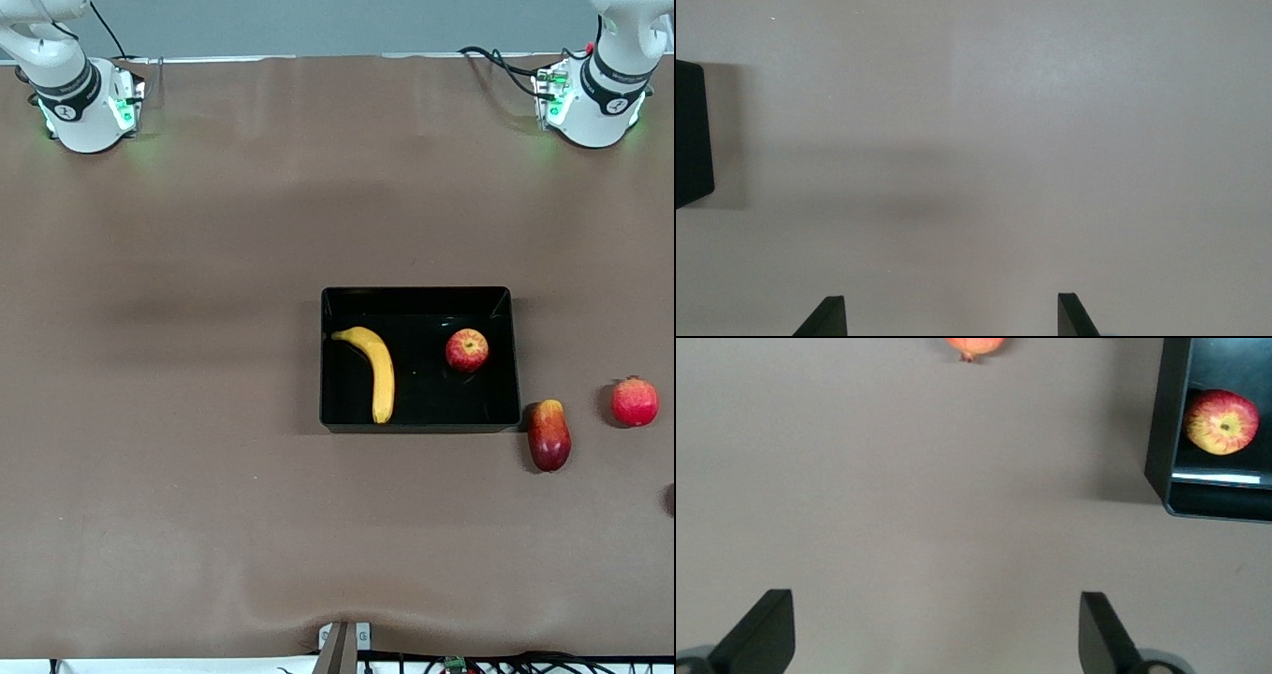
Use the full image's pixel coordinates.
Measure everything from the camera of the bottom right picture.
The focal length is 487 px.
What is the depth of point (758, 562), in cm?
65.7
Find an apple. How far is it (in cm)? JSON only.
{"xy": [1222, 422], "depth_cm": 51.6}
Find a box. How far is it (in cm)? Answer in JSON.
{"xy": [1170, 434], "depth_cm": 51.2}
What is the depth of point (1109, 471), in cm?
60.7
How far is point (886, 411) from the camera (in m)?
0.606
